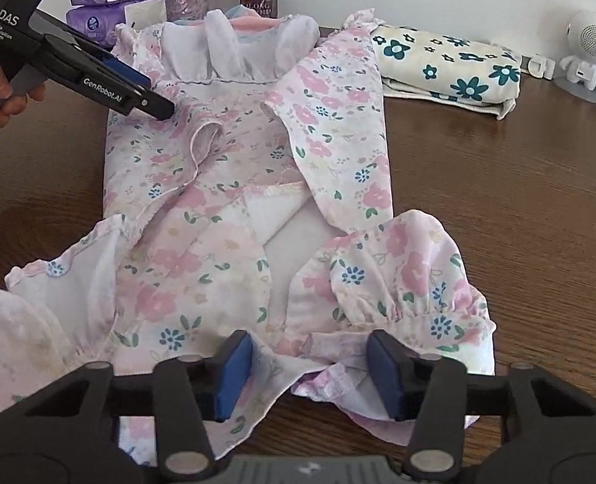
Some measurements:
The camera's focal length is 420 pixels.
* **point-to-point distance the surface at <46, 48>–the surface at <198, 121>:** 0.124 metres
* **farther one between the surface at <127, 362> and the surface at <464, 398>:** the surface at <127, 362>
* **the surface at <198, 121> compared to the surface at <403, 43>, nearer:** the surface at <198, 121>
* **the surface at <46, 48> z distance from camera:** 0.217 metres
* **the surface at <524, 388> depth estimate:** 0.073 metres
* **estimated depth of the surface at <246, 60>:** 0.416 metres
